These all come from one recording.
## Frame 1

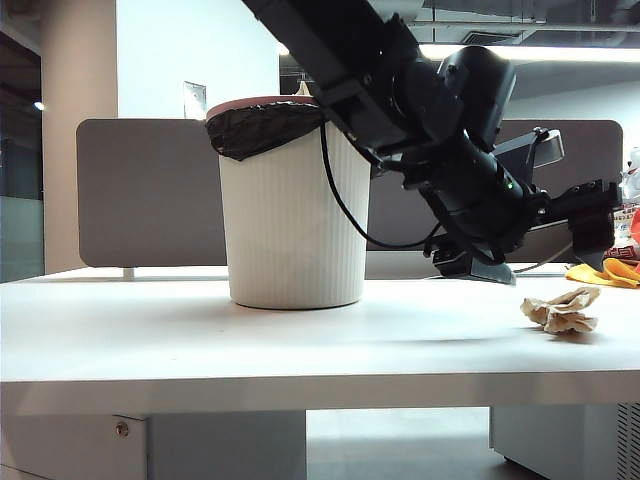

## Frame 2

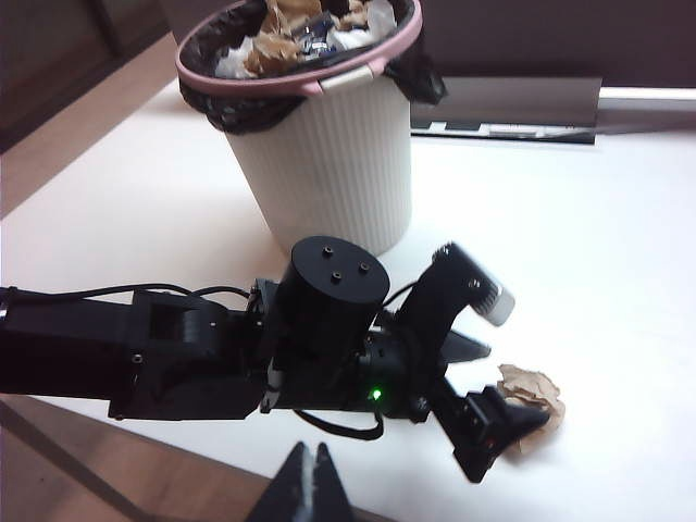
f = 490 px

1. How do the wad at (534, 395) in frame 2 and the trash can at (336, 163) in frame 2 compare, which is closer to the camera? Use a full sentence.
The wad at (534, 395) in frame 2 and the trash can at (336, 163) in frame 2 differ in depth, and the closer of them is the wad.
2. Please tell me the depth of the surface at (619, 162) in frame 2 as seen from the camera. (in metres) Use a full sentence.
Measured from the camera, the surface at (619, 162) in frame 2 is 0.669 meters away.
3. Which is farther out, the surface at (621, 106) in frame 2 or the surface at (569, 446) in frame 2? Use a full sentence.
Of the two, the surface at (621, 106) in frame 2 and the surface at (569, 446) in frame 2, the farther is the surface at (621, 106) in frame 2.
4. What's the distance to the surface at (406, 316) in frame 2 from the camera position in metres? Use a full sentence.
The surface at (406, 316) in frame 2 appears at a camera distance of 0.364 meters.
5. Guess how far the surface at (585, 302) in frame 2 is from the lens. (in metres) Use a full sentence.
Along the camera's viewing axis, the surface at (585, 302) in frame 2 is 0.518 meters out.
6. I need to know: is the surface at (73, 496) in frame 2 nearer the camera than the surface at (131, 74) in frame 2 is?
Yes.
